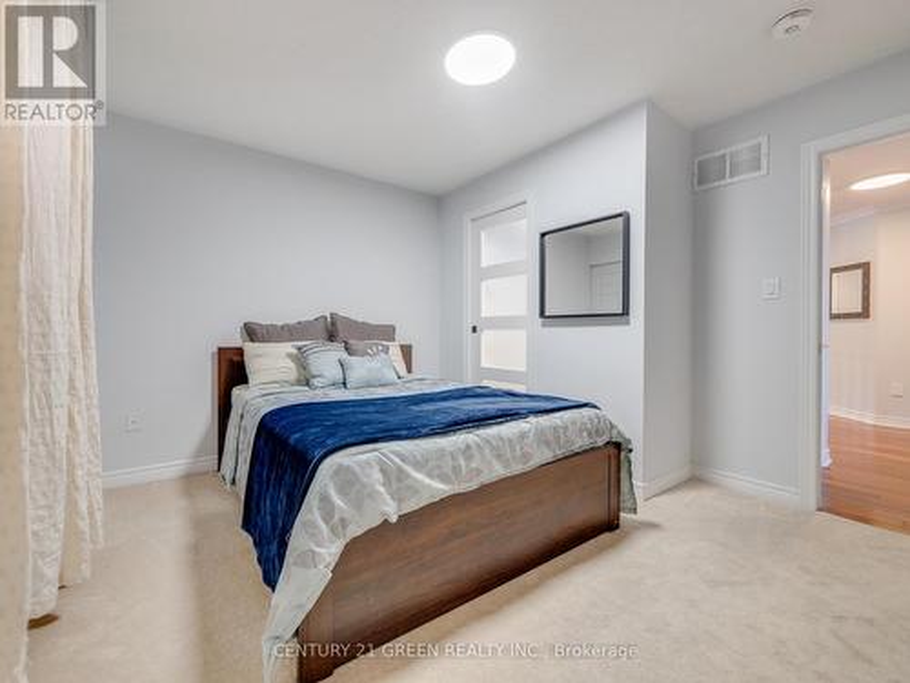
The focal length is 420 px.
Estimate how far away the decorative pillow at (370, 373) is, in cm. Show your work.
Edge pixels: (342, 372), (396, 369)
Actual size ≈ 36.3 cm
Size in pixels = sqrt((396 - 342)^2 + (372 - 369)^2) = 54 px
Distance = focal length * actual size / size in pixels = 420 * 36.3 / 54 = 282.3 cm
